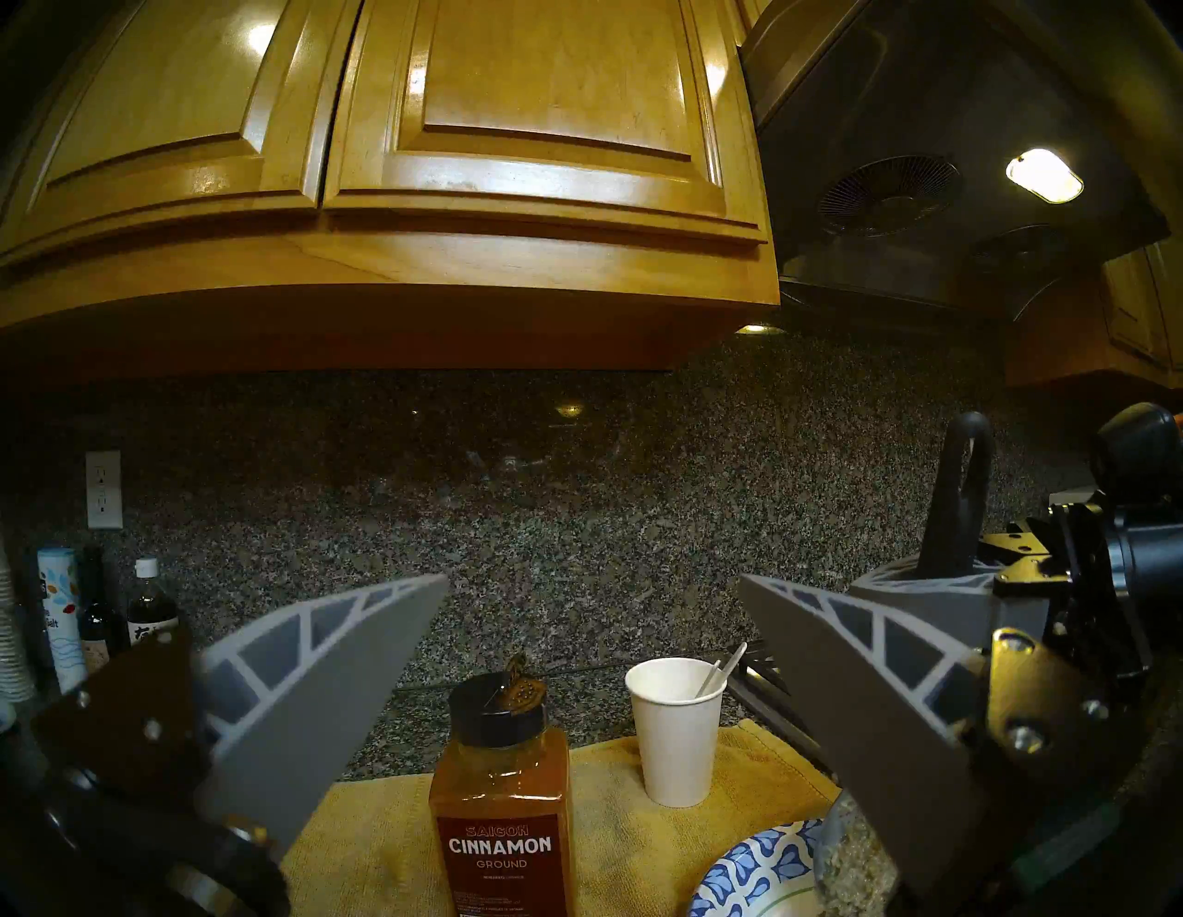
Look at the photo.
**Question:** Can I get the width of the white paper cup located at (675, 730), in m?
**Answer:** Best guess: 0.069 metres.

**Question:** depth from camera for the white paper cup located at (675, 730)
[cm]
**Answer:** Around 34.2 centimetres.

